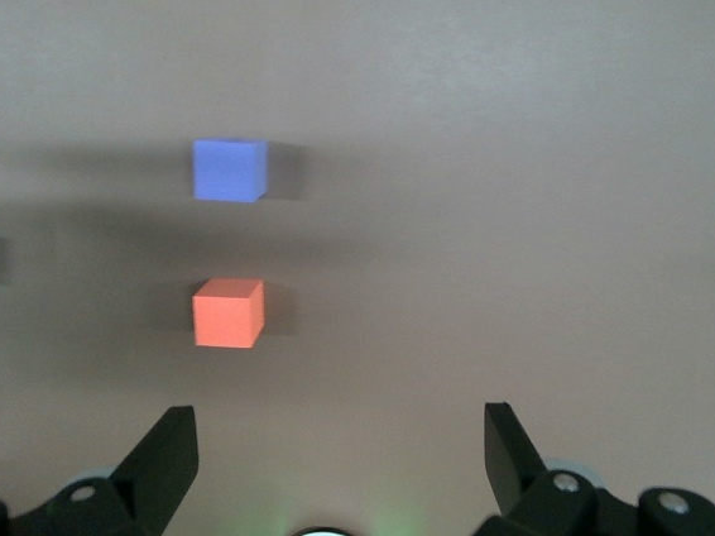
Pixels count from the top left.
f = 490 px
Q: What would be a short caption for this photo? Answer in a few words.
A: Two blocks before a robot gripper
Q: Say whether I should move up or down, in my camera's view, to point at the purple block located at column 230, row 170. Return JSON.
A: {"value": "up"}
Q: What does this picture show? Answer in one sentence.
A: A blue block and an orange block sit on a plain gray surface, with the black fingers of a gripper visible at the bottom edge.
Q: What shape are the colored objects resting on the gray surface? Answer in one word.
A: Cube
